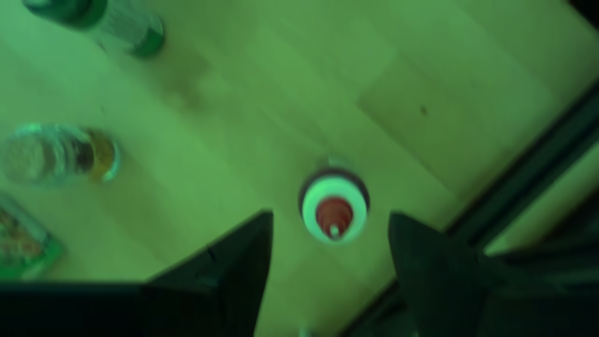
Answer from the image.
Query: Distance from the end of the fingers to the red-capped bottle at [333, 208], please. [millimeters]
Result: 12
